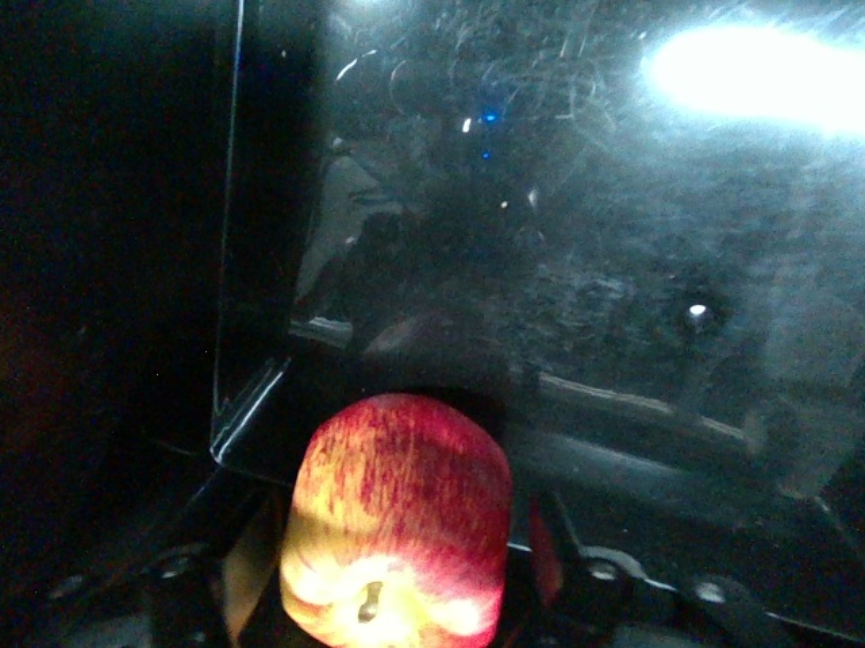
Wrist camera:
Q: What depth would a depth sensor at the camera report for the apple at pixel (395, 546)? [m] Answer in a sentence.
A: The distance between the camera and the apple at pixel (395, 546) comes out to 0.127 m.
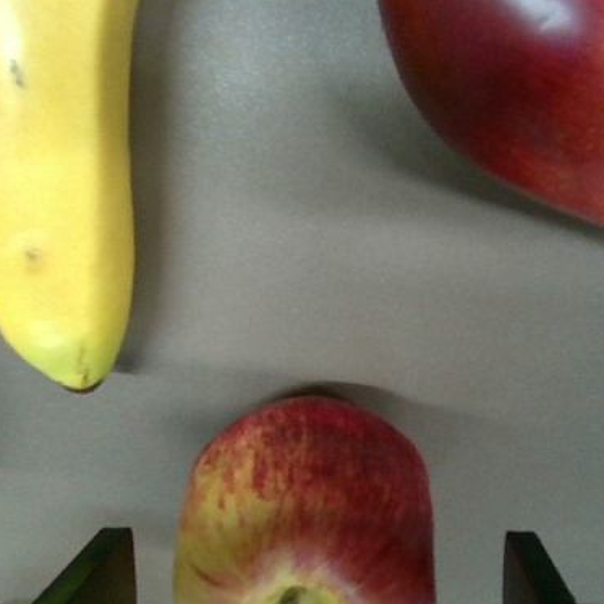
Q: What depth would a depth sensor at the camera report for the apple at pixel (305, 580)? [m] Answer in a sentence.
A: The distance between the camera and the apple at pixel (305, 580) comes out to 0.135 m.
